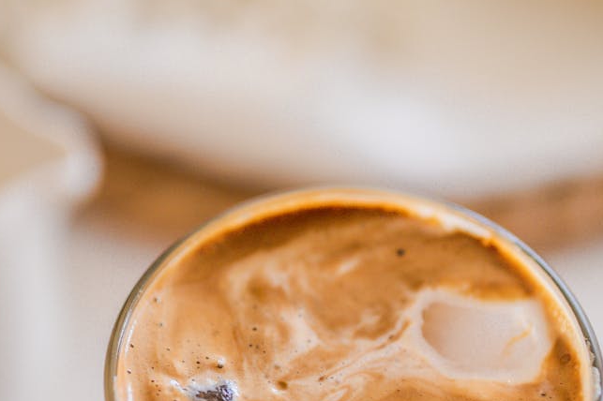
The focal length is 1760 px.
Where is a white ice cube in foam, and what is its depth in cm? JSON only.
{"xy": [480, 336], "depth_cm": 28.4}
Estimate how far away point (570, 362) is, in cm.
27.7
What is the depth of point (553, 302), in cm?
28.5
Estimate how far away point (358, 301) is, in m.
0.292
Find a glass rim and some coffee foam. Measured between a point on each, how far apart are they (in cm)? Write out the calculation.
Glass rim: at (421, 210), depth ≈ 30.1 cm
Coffee foam: at (354, 389), depth ≈ 28.0 cm
Offset across the image ≈ 3.2 cm
Depth offset = 30.1 - 28.0 = 2.1 cm
Total distance = √(offset across the image² + depth offset²) = √(3.2² + 2.1²) = 3.8 cm
